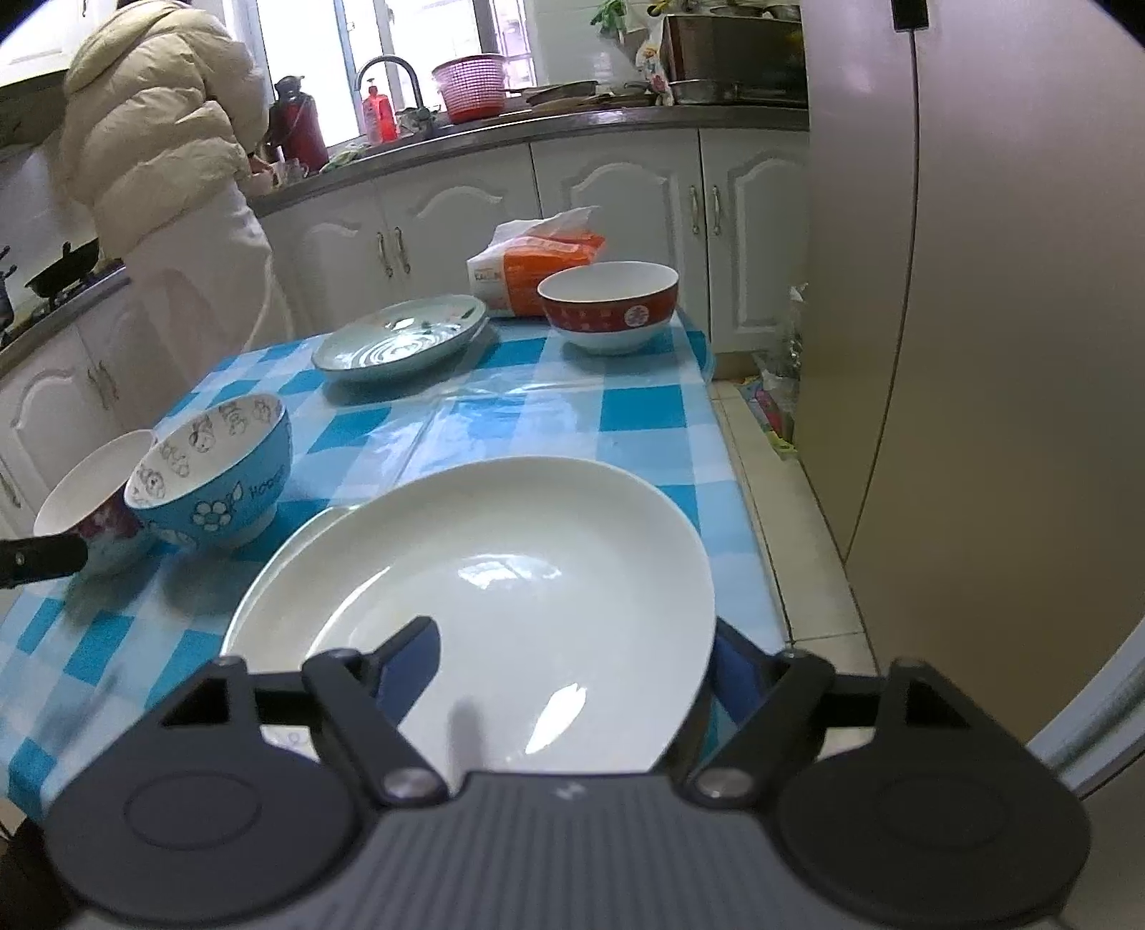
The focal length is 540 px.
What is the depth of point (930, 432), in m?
0.534
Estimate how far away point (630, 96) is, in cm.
108.9
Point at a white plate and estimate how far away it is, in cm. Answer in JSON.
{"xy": [562, 579], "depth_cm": 18.6}
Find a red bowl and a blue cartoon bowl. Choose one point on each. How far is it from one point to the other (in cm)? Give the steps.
Red bowl: pixel (606, 308), depth ≈ 35.3 cm
Blue cartoon bowl: pixel (208, 486), depth ≈ 22.4 cm
Difference across the image ≈ 24.1 cm
Depth difference = 35.3 - 22.4 = 12.9 cm
Distance = √(difference across the image² + depth difference²) = √(24.1² + 12.9²) = 27.3 cm
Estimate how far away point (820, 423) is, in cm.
92.4
